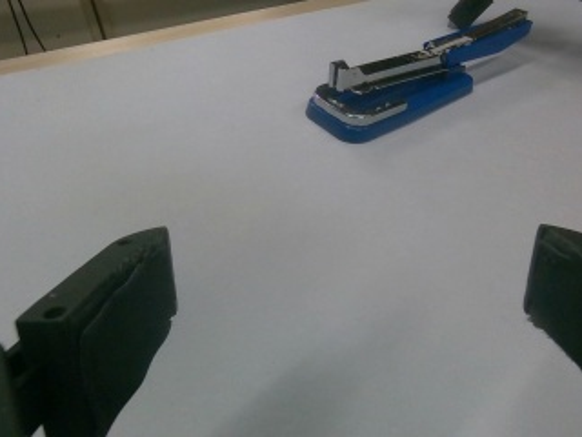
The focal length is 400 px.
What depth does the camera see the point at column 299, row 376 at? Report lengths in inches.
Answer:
I'd say 5.7in.
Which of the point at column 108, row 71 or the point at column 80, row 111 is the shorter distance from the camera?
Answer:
The point at column 80, row 111 is in front.
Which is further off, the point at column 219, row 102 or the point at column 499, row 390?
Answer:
The point at column 219, row 102 is more distant.
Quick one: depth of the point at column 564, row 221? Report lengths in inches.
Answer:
Its depth is about 7.9in.
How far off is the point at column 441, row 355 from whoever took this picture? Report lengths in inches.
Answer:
The depth is 5.9in.
